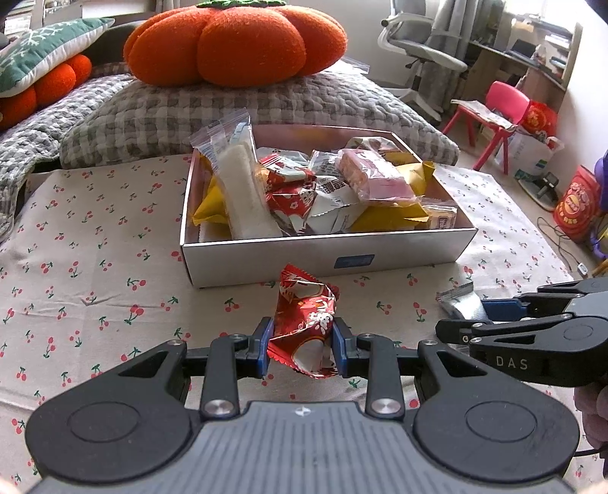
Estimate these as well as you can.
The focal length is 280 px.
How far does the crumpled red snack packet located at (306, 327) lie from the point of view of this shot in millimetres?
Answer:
Approximately 136 mm
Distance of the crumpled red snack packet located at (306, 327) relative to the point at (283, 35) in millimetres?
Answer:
Approximately 337 mm
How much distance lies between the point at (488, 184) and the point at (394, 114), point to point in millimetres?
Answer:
Approximately 211 mm
